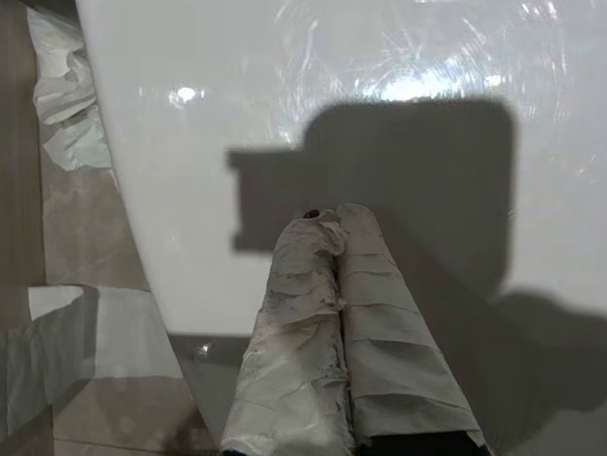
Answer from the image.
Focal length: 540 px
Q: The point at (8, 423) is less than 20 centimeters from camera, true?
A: nope
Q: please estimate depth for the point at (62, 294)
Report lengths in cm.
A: 63.6 centimeters
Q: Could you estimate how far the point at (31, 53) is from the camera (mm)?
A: 613 millimeters
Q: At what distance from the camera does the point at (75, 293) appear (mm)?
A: 637 millimeters
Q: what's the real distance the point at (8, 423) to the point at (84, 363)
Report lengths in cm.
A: 15.3 centimeters
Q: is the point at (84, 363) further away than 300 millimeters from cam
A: yep
